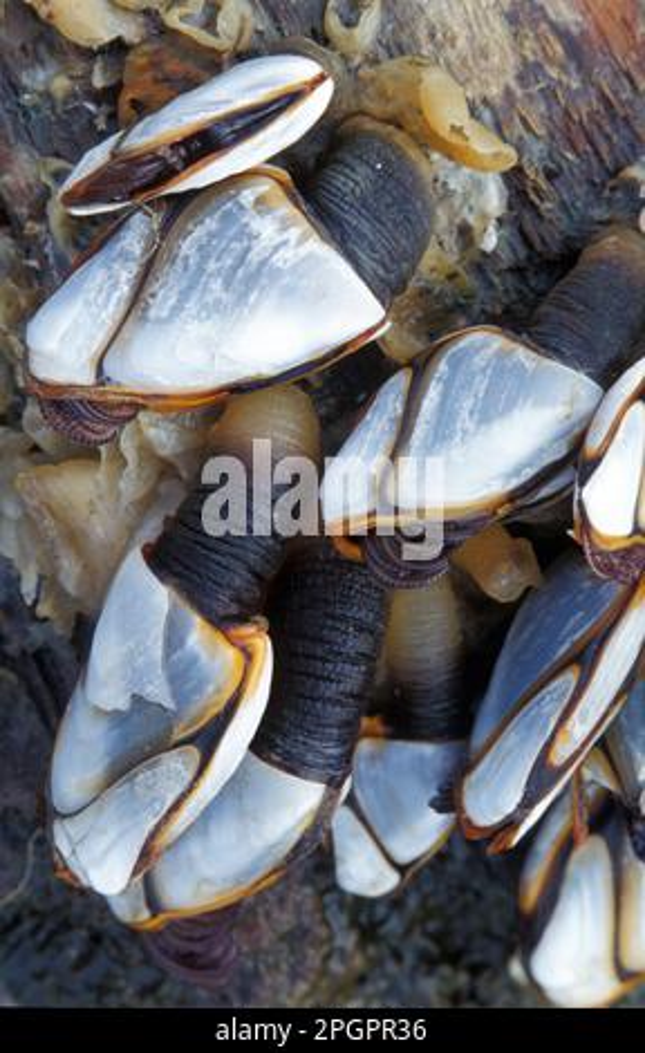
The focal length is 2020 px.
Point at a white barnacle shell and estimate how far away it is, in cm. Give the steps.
Location: (202, 301)
Opposite edges: (32, 346), (346, 265)
Span in the image = sqrt((346 - 32)^2 + (346 - 265)^2) = 324 px
True span: about 3.0 cm
Depth = focal length * true span / span in the image = 2020 * 3.0 / 324 = 18.7 cm
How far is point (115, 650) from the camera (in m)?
0.205
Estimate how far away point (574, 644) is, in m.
0.208
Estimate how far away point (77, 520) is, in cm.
21.7
